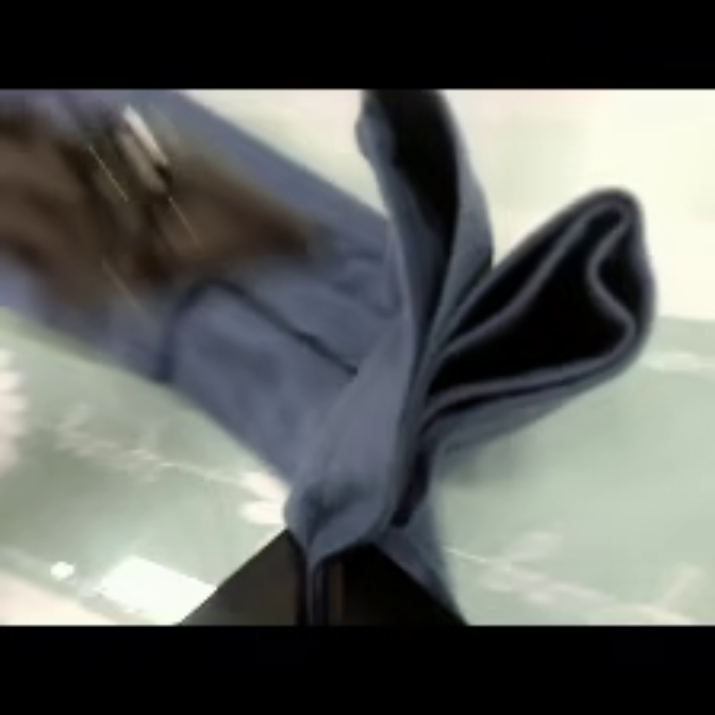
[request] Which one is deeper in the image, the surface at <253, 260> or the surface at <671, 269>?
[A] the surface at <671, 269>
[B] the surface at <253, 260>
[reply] [B] the surface at <253, 260>
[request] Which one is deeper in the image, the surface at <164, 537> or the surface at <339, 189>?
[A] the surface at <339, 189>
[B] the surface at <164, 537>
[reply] [B] the surface at <164, 537>
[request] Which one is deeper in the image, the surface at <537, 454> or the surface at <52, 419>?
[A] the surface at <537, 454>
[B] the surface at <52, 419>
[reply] [B] the surface at <52, 419>
